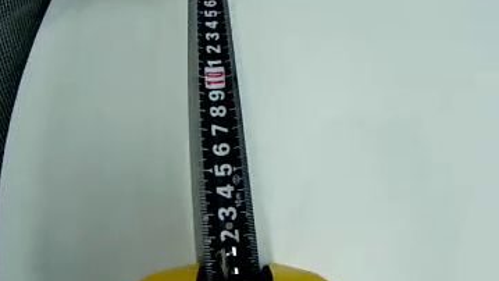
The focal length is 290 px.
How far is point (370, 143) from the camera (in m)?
0.151
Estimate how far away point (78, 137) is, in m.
0.155
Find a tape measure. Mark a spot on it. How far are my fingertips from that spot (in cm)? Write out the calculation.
Where the fingertips would meet: at (244, 263), depth ≈ 12.5 cm
Tape measure: at (230, 258), depth ≈ 11.2 cm
Forward = object depth - fingertip depth = 11.2 - 12.5 = -1.3 cm
Right of the fingertips ≈ -0.7 cm
Down from the fingertips ≈ -0.9 cm
Straight-line distance = sqrt(forward^2 + right^2 + down^2) = sqrt((-1.3)^2 + (-0.7)^2 + (-0.9)^2) = 1.7 cm
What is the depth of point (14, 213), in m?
0.135
